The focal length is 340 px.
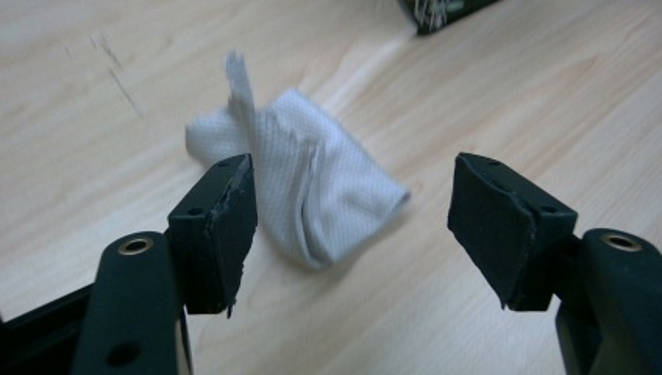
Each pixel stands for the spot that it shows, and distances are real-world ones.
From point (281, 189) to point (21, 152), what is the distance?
19.0 cm

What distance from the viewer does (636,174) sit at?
0.711 ft

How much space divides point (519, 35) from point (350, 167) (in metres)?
0.198

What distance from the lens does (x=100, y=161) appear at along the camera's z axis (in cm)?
22.1

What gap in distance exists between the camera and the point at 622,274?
0.195ft

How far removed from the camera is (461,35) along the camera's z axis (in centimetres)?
28.1

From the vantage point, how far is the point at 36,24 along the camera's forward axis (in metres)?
0.288

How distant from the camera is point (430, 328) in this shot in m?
0.173

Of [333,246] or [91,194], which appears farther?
[91,194]

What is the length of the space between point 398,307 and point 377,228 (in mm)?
43

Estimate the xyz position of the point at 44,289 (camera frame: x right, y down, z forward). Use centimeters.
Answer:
(-15.5, 5.5, 18.1)

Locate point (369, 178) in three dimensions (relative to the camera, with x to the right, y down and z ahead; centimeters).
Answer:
(2.3, -0.5, 20.7)

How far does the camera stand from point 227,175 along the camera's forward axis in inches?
3.66

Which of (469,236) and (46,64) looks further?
(46,64)

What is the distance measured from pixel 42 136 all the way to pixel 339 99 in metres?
0.207

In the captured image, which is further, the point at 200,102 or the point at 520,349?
the point at 200,102

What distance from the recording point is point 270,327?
0.173m
